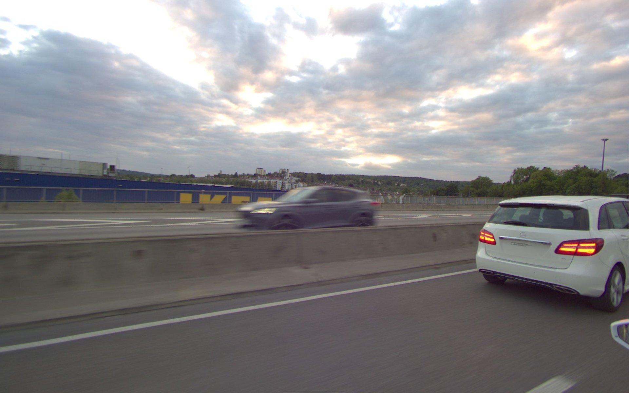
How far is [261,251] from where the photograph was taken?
18.5ft

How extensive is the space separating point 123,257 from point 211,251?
1224 millimetres

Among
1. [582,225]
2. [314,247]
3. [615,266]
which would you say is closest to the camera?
[582,225]

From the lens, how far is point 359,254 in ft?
22.1

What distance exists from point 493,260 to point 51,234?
1224 centimetres

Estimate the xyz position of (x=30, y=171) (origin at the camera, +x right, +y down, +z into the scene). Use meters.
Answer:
(-46.75, -4.28, 52.64)

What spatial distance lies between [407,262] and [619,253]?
3351mm

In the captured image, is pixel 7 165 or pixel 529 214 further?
pixel 7 165

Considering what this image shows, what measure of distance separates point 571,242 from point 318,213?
6081 millimetres

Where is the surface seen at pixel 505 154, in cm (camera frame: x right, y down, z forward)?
(252, -57, 430)

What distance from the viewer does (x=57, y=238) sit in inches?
356

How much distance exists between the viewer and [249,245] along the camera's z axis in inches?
217

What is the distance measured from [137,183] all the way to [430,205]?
43.0 metres

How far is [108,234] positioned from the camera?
10061mm

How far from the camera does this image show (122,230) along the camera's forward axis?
11318 mm

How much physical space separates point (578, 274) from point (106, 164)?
68.3m

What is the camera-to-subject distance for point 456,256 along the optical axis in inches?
186

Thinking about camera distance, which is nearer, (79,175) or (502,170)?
(502,170)

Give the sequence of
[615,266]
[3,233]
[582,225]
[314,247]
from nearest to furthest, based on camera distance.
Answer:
[582,225]
[615,266]
[314,247]
[3,233]

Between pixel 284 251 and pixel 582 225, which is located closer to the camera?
pixel 582 225

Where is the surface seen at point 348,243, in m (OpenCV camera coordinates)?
(0.64, 0.89, 6.63)

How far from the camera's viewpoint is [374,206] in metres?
10.2

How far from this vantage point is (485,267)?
14.3ft
